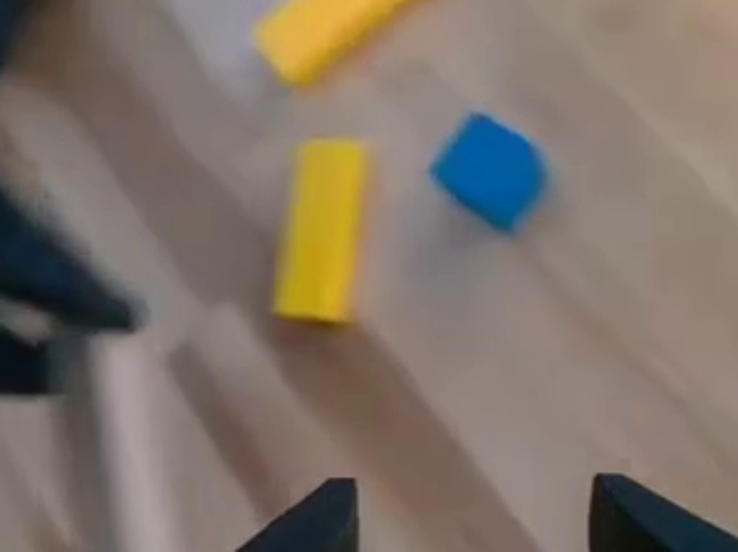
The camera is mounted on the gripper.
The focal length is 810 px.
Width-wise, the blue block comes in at 3.8 centimeters.
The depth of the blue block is 29.9 centimeters.
